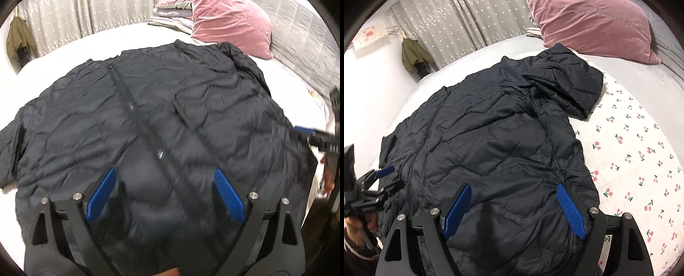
The distance of pixel column 87, row 176 from the dark puffer jacket at column 148, row 106 is about 0.131 m.
The depth of pixel column 147, row 152 is 0.151 m.
In this image, the depth of the dark puffer jacket at column 148, row 106 is roughly 0.192 m.
From the viewpoint of this photo, pixel column 145, row 62 is 0.285 m away.
Measured from the camera, pixel column 178, row 214 is 0.112 m away.
